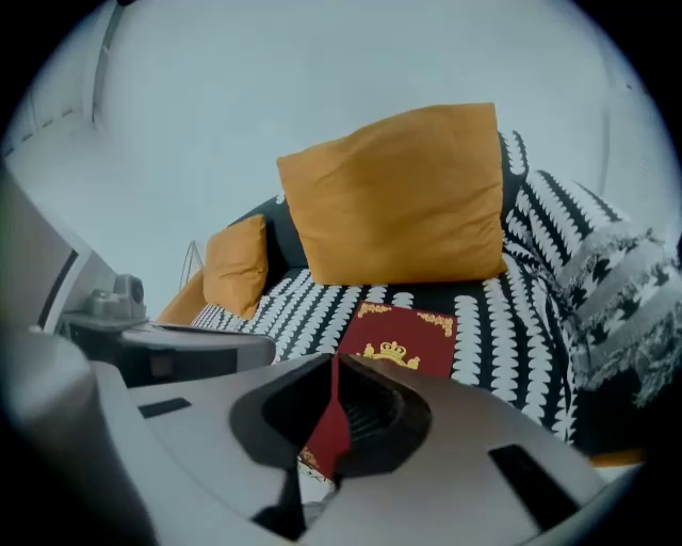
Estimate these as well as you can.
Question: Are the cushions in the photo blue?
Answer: No

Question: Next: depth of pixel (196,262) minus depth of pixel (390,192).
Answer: around 69.0 cm

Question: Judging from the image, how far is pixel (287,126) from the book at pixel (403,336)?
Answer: around 63.4 cm

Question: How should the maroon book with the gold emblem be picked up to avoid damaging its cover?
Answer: Gently, by its edges

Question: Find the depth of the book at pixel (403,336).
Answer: around 20.4 cm

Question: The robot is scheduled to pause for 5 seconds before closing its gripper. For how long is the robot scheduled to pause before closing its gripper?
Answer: 5 seconds

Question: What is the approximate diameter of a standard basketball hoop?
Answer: A standard basketball hoop is approximately 46 centimetres in diameter.

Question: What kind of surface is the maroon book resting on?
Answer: Black and white patterned fabric

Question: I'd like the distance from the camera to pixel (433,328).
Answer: around 19.1 cm

